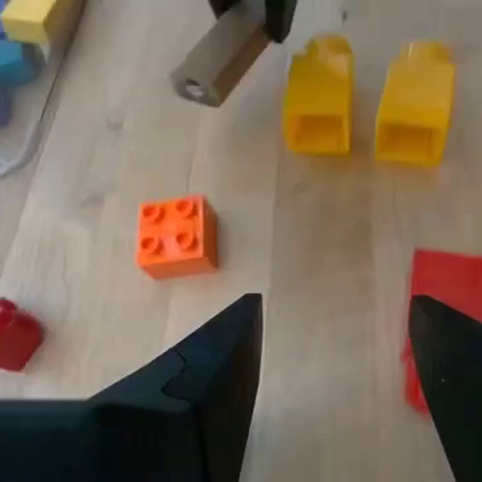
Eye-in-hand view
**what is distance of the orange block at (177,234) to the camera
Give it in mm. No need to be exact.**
193 millimetres

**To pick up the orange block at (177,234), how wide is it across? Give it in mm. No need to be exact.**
36 millimetres

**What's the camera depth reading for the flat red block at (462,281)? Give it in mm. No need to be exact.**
158 millimetres

